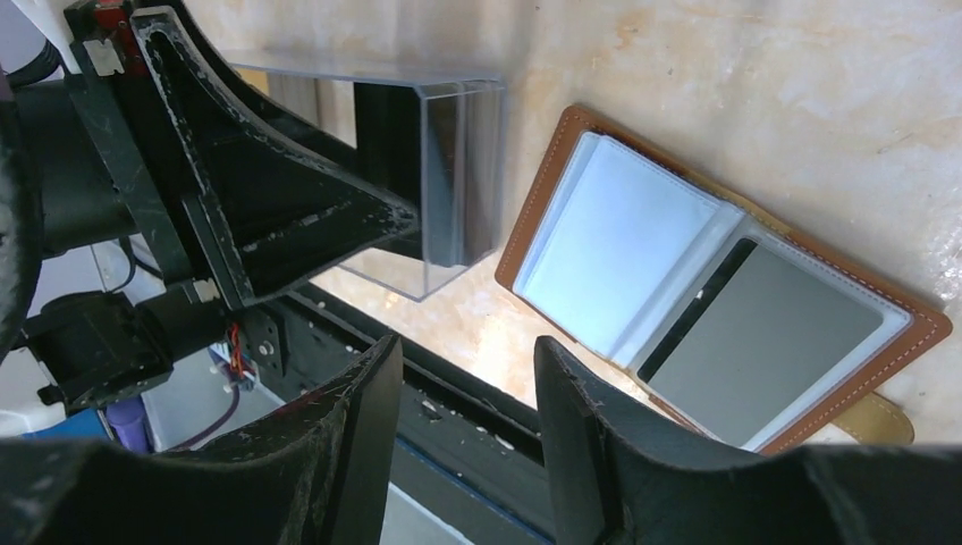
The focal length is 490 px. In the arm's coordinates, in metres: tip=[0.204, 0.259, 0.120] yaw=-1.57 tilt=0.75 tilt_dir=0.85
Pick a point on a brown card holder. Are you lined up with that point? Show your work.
Brown card holder: at (863, 414)
Where the gripper would land if lowered straight down: (595, 251)
Gap right in the image: about 0.113 m
Gap up in the image: about -0.045 m
Image right, in the arm's axes = (cos(yaw), sin(yaw)) = (cos(-1.57), sin(-1.57)) = (0.001, -1.000)
Image up, in the arm's axes = (-sin(yaw), cos(yaw)) = (1.000, 0.001)
Move = gap right * image right + gap up * image up = 0.113 * (0.001, -1.000) + (-0.045) * (1.000, 0.001) = (-0.045, -0.113) m
New position = tip + move = (0.204, 0.259) + (-0.045, -0.113) = (0.159, 0.146) m
Length of the move = sqrt((-0.045)^2 + (-0.113)^2) = 0.122 m
Lined up (within 0.02 m)? 0.122 >= 0.02, so no
